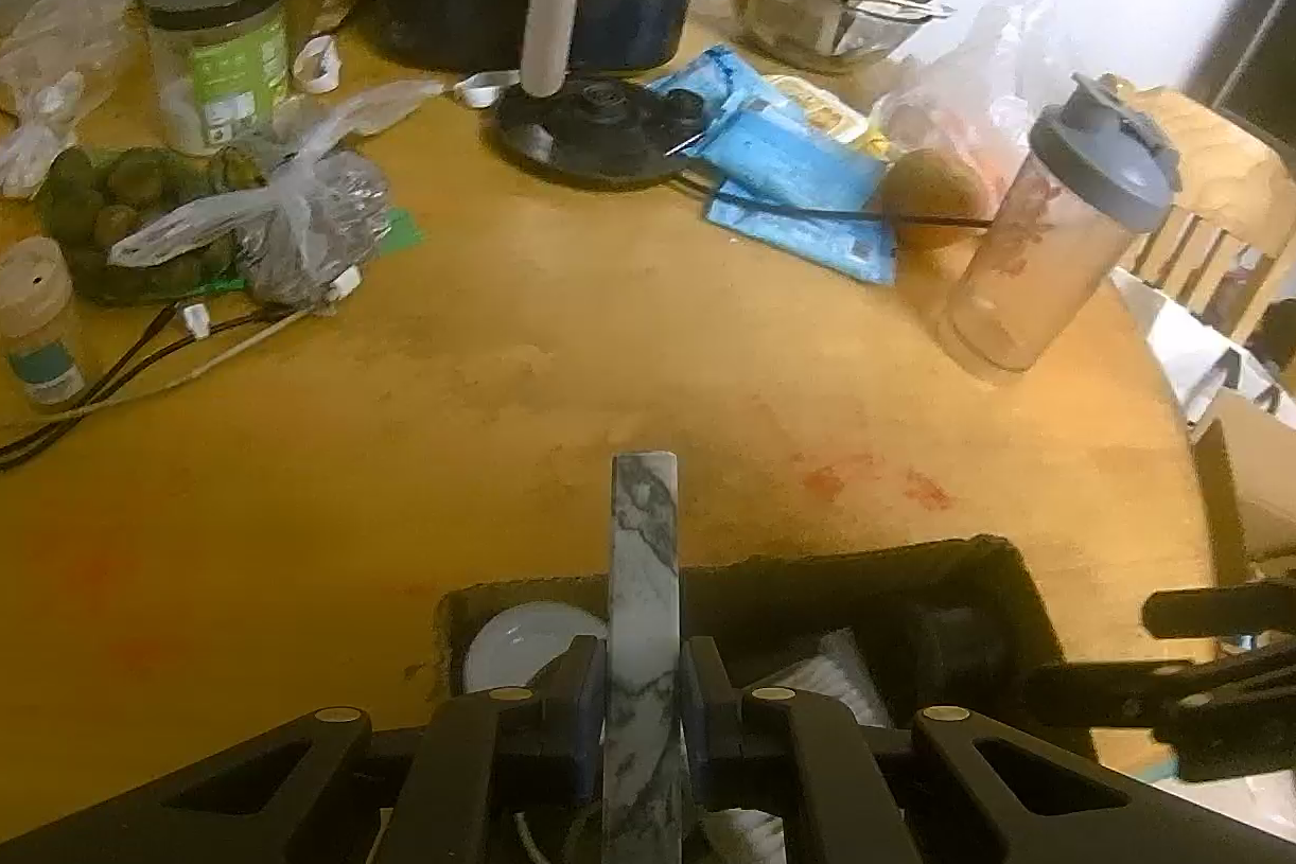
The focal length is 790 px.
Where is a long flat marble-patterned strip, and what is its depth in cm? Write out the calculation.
Position in the image: (645, 609)
Opposite edges: (607, 662), (676, 663)
Size in the image = √((676 − 607)² + (663 − 662)²) = 69 px
Real size ≈ 1.1 cm
Distance from the camera = focal length × real size ÷ size in the image = 790 × 1.1 ÷ 69 = 12.6 cm
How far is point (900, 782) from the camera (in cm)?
9.0
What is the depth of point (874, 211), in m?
0.425
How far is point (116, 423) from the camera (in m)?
0.265
